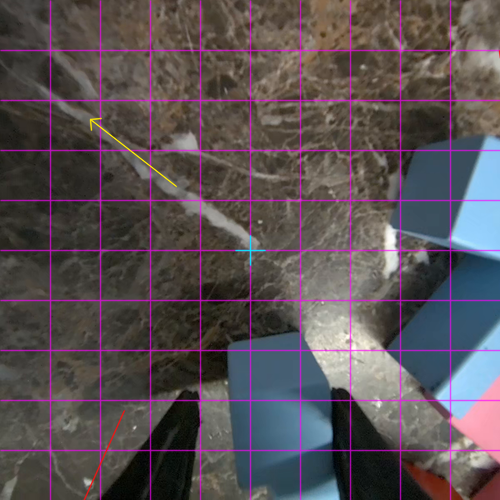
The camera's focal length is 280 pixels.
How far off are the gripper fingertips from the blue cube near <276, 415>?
2.0 cm
